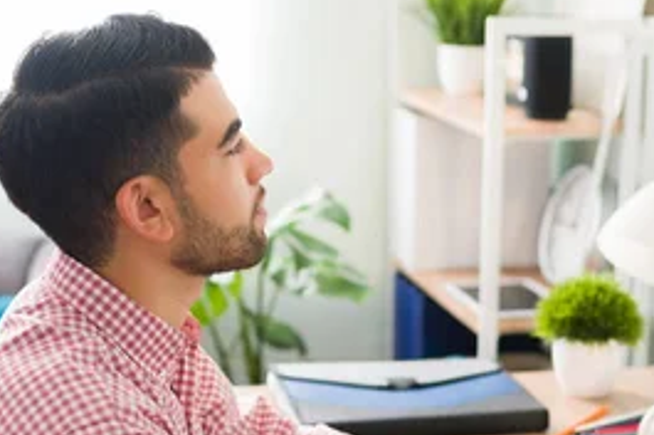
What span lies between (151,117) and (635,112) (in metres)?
1.36

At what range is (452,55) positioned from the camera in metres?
2.85

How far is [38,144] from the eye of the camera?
50.9 inches

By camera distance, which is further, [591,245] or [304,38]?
[304,38]

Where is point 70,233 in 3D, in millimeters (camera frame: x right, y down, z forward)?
(-238, 15, 1322)

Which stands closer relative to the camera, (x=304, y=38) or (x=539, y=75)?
(x=539, y=75)

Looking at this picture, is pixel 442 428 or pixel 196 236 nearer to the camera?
pixel 196 236

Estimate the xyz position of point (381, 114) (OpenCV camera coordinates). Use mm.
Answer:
(126, -236, 3294)

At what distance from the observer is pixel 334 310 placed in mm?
3346

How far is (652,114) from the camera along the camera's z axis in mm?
2457

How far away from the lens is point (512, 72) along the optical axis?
9.05 feet

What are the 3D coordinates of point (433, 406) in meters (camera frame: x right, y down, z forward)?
(0.14, 0.25, 1.84)

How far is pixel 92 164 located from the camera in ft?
4.23

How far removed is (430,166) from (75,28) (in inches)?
65.2

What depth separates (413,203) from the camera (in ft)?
9.59

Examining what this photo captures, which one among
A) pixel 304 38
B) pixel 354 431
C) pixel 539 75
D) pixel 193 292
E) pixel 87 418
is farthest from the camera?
pixel 304 38

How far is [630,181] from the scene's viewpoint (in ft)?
8.08

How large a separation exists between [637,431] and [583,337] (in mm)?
197

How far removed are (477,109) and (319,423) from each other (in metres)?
1.09

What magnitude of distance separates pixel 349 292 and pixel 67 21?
0.84 meters

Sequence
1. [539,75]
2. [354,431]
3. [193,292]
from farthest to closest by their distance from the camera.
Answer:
1. [539,75]
2. [354,431]
3. [193,292]

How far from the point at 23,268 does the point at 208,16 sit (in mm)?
705

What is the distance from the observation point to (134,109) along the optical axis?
1.29 metres
